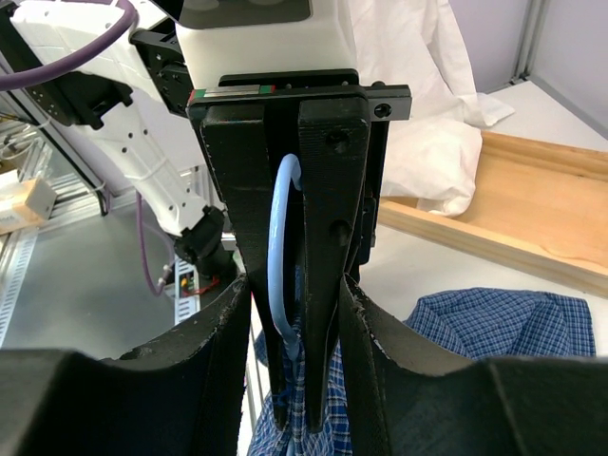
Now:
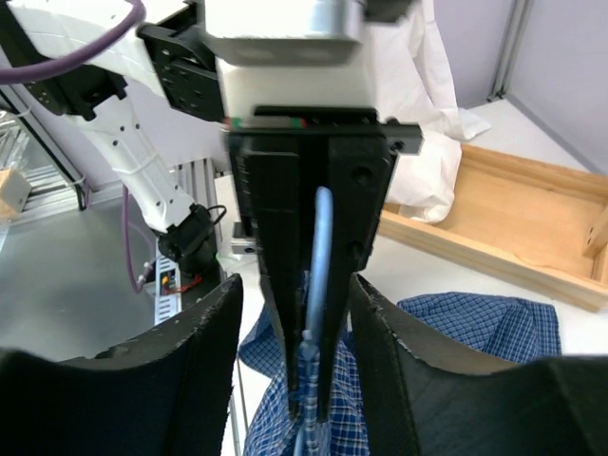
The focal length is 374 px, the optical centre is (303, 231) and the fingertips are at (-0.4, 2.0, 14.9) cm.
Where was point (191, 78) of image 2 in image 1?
[182, 80]
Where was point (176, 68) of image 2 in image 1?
[168, 73]
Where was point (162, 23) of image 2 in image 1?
[153, 28]
